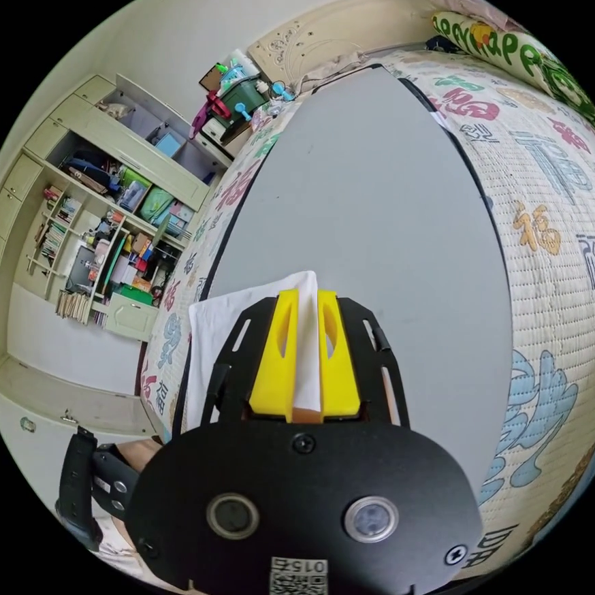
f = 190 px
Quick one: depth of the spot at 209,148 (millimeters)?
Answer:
about 2177 millimeters
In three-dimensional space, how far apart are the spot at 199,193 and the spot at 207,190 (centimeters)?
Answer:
about 20.9 centimeters
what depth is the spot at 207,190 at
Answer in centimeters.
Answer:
about 317.1 centimeters
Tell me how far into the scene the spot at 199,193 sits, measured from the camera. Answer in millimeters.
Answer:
about 3042 millimeters
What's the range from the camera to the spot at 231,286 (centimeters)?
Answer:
about 50.5 centimeters
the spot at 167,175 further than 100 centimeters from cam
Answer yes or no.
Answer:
yes
